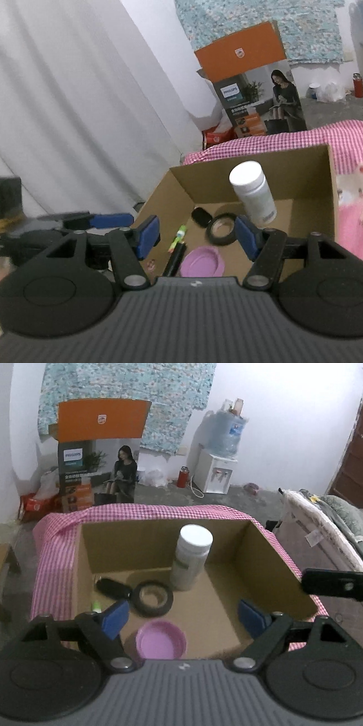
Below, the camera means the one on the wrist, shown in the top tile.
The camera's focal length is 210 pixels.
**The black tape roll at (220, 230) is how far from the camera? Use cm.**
roughly 38.2cm

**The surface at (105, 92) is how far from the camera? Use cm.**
roughly 121.0cm

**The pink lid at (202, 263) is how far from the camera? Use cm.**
roughly 34.7cm

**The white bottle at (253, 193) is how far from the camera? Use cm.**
roughly 29.4cm

